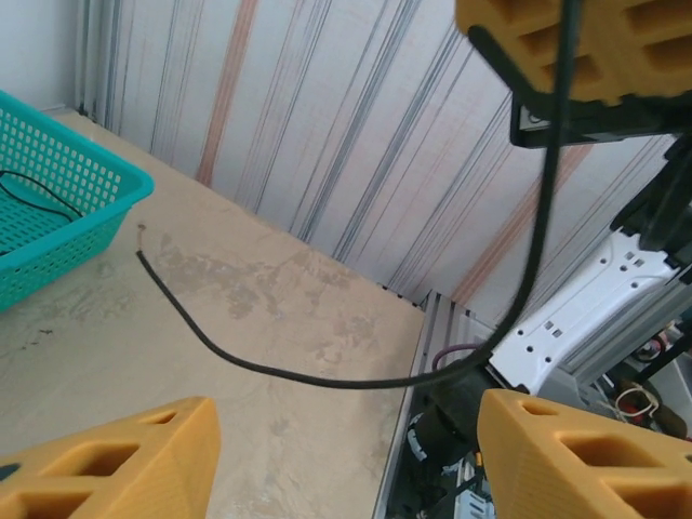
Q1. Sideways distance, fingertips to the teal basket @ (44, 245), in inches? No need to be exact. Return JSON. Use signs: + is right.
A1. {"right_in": -10}

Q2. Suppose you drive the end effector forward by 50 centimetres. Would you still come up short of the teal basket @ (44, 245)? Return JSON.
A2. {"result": false}

